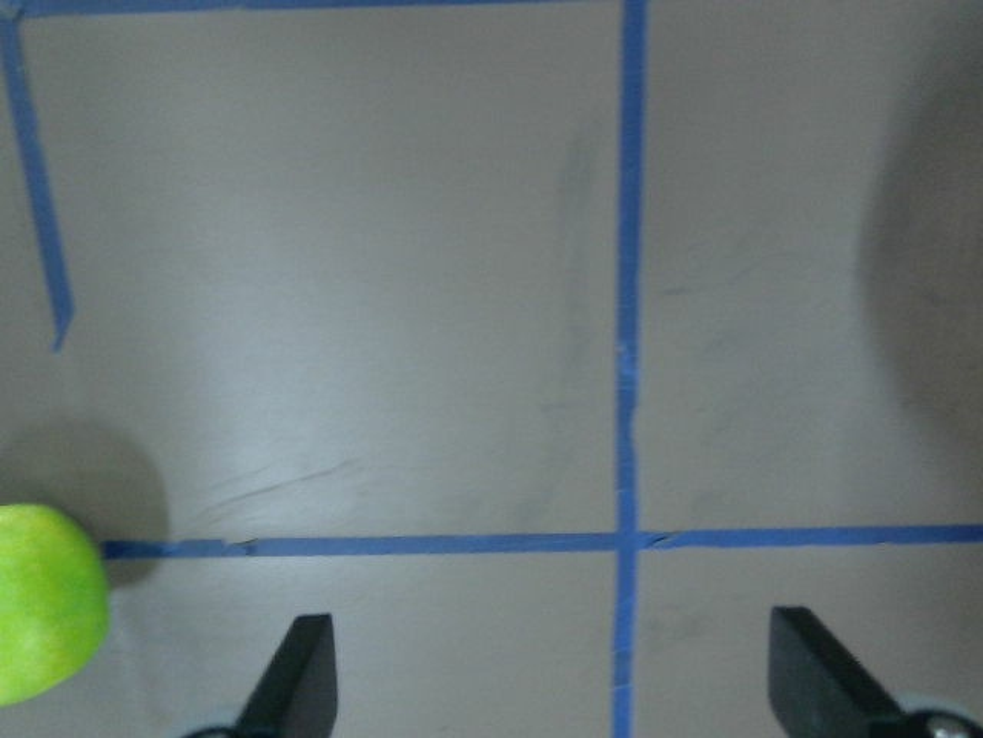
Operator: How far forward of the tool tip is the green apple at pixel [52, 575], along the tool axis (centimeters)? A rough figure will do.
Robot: 13 cm
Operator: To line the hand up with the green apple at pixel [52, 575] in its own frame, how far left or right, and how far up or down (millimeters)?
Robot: Left: 193 mm / down: 41 mm
